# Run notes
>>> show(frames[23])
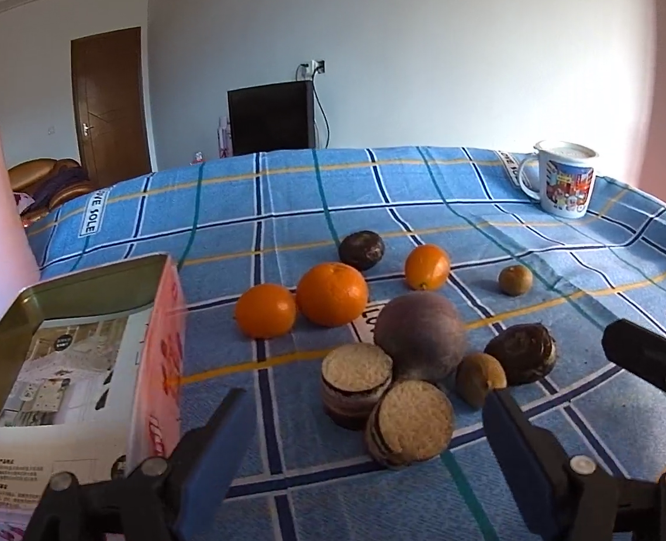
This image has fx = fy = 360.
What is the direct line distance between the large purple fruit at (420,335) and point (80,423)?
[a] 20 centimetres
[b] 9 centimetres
[a] 20 centimetres
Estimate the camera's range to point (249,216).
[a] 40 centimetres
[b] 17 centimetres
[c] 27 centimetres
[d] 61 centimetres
[a] 40 centimetres
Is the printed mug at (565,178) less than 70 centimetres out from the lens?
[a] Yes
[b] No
[a] Yes
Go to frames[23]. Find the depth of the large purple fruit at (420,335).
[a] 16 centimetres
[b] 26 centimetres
[a] 16 centimetres
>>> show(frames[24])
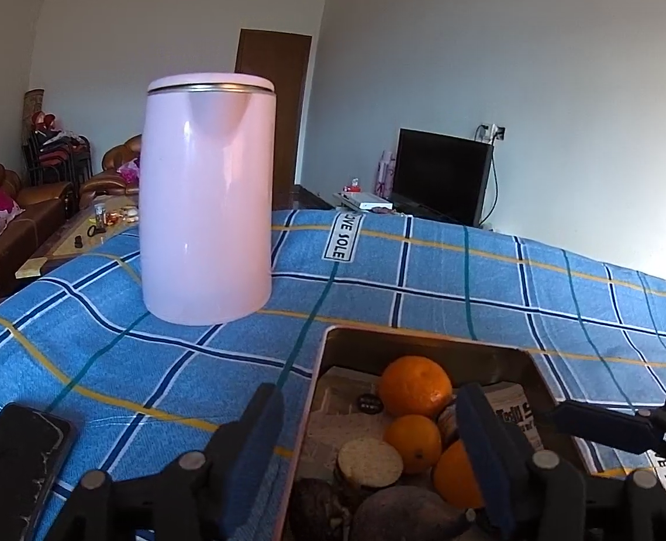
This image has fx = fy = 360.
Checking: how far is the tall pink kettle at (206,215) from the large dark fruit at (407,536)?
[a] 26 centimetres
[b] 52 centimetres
[a] 26 centimetres
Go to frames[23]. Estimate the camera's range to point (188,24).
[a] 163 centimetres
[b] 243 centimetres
[b] 243 centimetres
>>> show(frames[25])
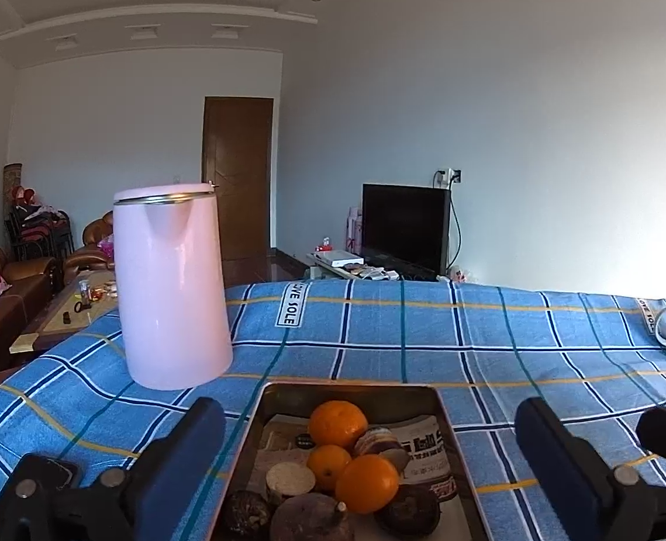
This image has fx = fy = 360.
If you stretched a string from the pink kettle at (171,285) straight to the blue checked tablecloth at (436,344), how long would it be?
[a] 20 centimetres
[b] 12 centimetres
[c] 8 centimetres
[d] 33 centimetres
[d] 33 centimetres
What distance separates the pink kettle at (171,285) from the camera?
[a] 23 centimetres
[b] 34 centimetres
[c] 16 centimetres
[b] 34 centimetres
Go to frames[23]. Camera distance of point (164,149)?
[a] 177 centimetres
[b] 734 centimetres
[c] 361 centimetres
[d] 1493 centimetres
[c] 361 centimetres
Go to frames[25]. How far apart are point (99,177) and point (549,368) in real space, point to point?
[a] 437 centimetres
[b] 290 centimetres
[a] 437 centimetres
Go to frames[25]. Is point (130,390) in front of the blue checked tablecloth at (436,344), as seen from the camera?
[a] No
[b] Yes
[b] Yes
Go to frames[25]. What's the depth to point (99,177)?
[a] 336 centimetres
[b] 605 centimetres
[a] 336 centimetres
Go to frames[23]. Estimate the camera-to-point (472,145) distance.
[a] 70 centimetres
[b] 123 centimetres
[b] 123 centimetres
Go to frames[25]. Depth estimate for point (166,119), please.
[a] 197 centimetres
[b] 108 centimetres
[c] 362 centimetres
[c] 362 centimetres
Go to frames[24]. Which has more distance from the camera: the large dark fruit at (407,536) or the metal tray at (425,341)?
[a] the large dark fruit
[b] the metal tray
[b] the metal tray
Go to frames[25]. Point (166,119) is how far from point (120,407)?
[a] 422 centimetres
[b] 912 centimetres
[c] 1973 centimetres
[a] 422 centimetres
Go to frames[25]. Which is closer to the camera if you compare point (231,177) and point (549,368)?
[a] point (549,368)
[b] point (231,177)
[a] point (549,368)
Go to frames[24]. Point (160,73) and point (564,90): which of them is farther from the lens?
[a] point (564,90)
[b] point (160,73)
[b] point (160,73)
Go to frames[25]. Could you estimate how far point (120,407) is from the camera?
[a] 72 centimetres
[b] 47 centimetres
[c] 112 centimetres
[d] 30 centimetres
[d] 30 centimetres
